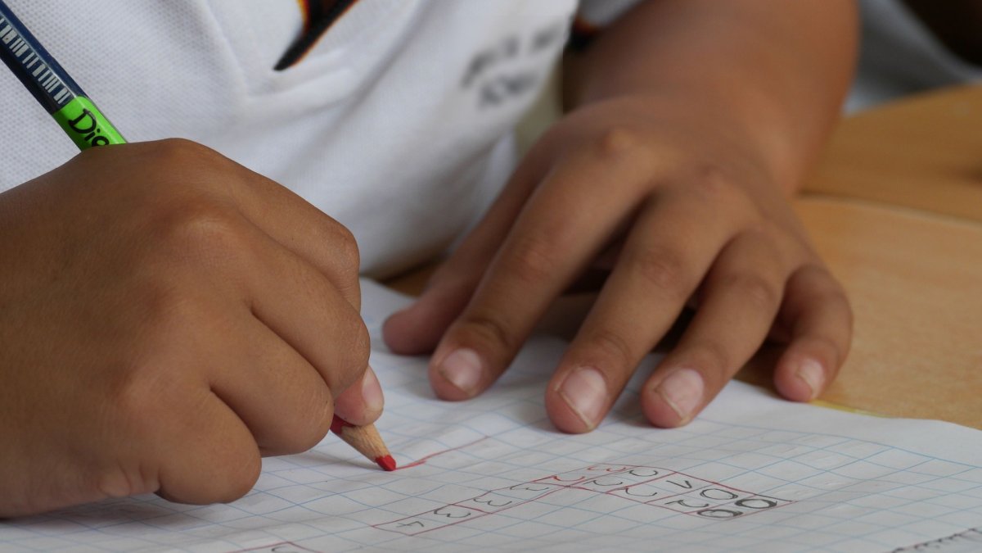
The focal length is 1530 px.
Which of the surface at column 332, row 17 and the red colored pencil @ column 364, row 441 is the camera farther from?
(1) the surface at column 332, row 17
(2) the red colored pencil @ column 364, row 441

1

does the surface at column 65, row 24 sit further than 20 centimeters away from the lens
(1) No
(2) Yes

2

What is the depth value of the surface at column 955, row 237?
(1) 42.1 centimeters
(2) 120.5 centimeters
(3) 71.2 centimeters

1

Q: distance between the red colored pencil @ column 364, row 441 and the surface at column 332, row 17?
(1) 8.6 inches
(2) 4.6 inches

2

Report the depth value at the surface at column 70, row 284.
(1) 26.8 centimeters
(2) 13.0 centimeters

1

